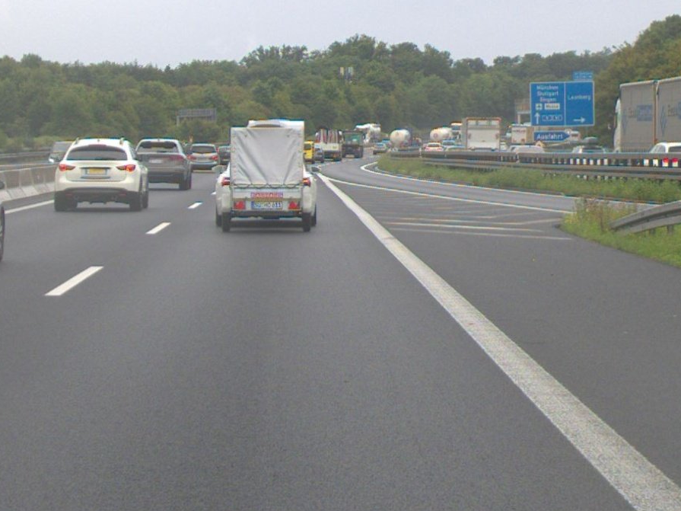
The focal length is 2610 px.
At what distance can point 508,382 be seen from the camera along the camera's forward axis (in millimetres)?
16755

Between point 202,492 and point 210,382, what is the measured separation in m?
4.96

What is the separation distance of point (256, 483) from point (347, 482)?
1.45 ft

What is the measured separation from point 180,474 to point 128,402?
3.10 meters

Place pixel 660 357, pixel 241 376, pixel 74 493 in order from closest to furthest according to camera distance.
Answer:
pixel 74 493 < pixel 241 376 < pixel 660 357

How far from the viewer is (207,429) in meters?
14.0

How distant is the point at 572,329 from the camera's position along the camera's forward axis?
2132 centimetres

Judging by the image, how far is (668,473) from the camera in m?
12.2

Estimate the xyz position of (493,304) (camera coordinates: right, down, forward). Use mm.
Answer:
(1456, 461, 24881)

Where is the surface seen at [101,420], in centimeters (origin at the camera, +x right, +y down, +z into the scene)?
(-132, 90, 1439)

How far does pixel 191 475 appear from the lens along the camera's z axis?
12.0 meters

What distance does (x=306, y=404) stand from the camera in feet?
49.7

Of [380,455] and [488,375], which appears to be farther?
[488,375]

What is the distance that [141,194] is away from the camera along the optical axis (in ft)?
187

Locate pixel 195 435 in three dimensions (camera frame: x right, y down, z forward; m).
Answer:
(-0.75, 0.94, 13.65)

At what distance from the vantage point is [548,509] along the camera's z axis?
10918mm

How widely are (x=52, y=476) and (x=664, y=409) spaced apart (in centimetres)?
464

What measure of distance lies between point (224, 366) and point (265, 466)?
18.3 ft

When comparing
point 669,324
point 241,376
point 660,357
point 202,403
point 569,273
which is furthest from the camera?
point 569,273

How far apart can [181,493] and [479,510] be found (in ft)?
4.39

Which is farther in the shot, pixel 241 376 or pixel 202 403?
pixel 241 376

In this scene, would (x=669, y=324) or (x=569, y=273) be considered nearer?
(x=669, y=324)

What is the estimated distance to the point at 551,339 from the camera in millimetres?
20240
